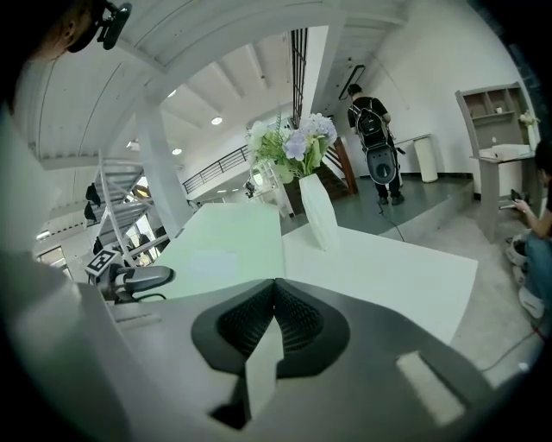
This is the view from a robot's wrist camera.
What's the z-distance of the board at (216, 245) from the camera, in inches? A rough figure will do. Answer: 9 inches
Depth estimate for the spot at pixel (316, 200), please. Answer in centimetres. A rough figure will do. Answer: 32 centimetres
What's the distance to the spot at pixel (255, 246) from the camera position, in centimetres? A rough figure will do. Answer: 25 centimetres
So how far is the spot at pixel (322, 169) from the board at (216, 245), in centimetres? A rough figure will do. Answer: 373 centimetres
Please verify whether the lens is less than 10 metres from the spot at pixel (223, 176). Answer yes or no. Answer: yes
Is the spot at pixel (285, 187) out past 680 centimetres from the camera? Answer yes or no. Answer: no
